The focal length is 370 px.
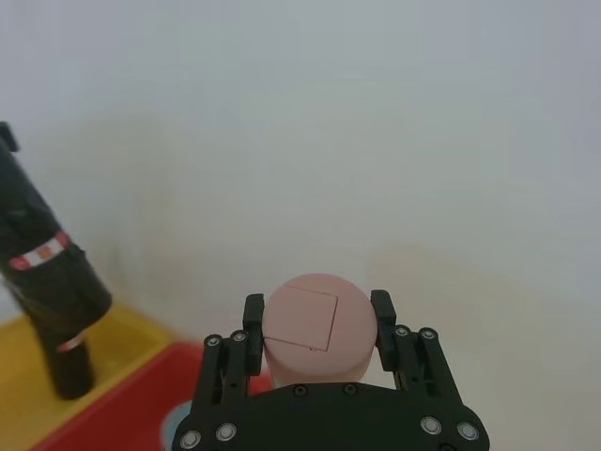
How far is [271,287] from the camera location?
334mm

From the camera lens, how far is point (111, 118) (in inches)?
14.58

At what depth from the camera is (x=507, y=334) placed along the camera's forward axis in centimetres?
24.3

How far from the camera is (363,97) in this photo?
24.1 cm

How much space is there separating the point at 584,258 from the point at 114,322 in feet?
1.495

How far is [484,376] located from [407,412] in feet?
0.628

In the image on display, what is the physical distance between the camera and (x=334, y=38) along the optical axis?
0.775 ft

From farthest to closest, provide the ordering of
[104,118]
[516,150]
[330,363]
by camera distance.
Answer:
1. [104,118]
2. [516,150]
3. [330,363]

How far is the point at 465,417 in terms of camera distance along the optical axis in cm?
10.1

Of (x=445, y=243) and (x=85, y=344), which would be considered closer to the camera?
(x=445, y=243)

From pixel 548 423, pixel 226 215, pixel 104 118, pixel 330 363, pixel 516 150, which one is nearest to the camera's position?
pixel 330 363

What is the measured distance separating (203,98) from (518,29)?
22.7 centimetres

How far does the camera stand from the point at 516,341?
24.2 cm

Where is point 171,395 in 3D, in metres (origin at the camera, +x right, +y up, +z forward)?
(-0.143, -0.186, 0.402)

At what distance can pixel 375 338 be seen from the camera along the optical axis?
155 mm

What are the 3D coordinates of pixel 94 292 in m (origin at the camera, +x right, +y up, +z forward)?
(-0.155, -0.050, 0.274)

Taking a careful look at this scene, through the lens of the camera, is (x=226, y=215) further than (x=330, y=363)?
Yes

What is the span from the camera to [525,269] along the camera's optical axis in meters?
0.228

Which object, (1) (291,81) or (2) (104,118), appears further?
(2) (104,118)

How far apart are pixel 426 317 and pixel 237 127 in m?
0.207

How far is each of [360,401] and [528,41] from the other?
0.673 feet

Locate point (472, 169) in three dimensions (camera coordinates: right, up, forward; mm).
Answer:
(105, 35, 226)
